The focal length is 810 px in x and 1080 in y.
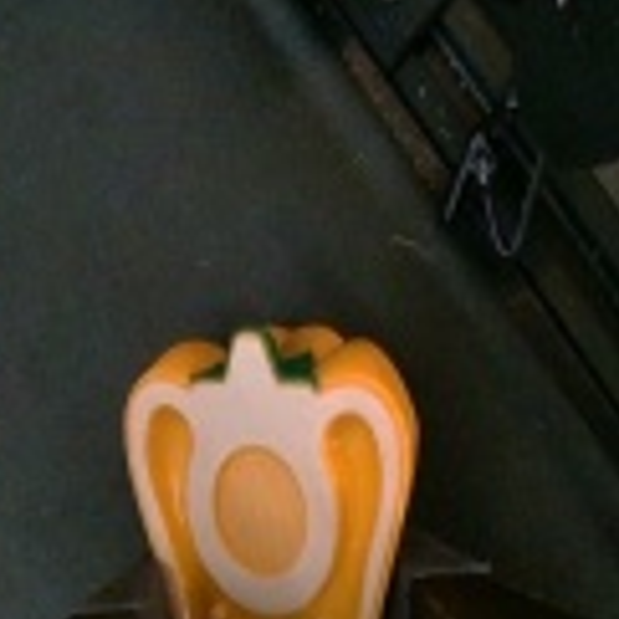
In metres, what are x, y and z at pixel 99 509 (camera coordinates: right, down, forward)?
(-0.043, 0.030, 0.159)

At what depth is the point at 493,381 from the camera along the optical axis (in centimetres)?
15.6

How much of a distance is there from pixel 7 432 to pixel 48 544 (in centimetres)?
1.9

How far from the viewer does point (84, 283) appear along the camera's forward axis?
15.9cm

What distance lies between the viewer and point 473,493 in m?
0.156

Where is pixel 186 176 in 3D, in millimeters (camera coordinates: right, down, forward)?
(-24, -19, 159)

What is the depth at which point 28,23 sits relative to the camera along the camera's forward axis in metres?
0.160

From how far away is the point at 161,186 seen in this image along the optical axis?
0.159m

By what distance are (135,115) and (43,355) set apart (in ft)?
0.132

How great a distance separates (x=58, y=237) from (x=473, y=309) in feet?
0.268

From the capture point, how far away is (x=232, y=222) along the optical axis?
158mm

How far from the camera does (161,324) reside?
159 millimetres

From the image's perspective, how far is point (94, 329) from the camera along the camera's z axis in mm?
159

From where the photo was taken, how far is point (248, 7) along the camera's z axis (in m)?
0.159

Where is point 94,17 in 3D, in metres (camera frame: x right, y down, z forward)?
(-0.042, -0.042, 0.160)
